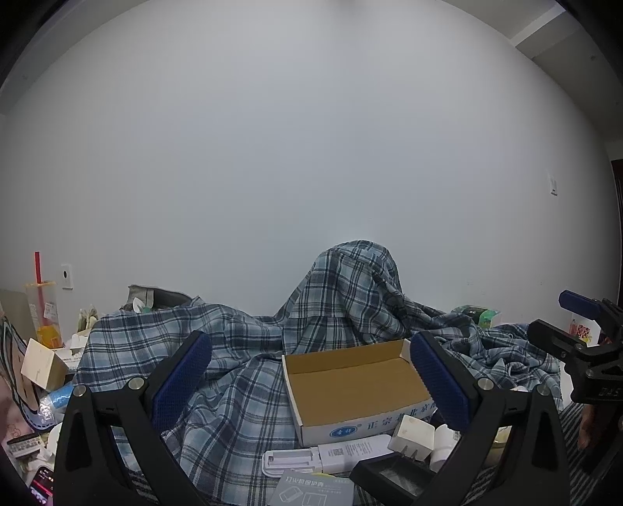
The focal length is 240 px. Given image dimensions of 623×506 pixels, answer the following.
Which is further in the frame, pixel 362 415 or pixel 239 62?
pixel 239 62

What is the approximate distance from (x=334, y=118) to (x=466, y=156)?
45.7cm

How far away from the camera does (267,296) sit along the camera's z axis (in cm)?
58.1

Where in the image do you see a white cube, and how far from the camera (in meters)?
(414, 433), 0.186 meters

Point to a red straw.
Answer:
(37, 268)

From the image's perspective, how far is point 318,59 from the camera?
21.70 inches

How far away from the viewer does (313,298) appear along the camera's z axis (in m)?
0.431

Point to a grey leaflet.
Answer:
(312,491)

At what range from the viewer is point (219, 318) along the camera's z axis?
415 mm

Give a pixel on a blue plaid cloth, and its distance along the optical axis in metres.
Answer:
(241, 350), 0.426 metres

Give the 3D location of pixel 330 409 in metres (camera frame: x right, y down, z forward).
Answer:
(0.026, 0.202, 0.285)

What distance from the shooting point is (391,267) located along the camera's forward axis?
0.486 meters

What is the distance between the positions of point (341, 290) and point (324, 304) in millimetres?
41

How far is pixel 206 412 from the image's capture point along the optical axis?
0.232m

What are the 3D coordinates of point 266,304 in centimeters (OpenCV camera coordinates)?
(-11.2, 10.5, 58.1)

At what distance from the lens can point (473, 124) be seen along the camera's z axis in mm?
613

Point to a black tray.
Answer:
(393, 477)

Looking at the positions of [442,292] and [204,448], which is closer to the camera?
[204,448]

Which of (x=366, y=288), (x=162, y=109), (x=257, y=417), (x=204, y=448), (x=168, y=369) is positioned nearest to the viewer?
(x=168, y=369)

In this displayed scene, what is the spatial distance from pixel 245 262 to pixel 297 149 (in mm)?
315

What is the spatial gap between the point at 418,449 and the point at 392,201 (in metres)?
0.568

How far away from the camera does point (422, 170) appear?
0.604 meters

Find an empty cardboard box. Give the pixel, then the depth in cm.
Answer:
[351,383], 34.7 cm
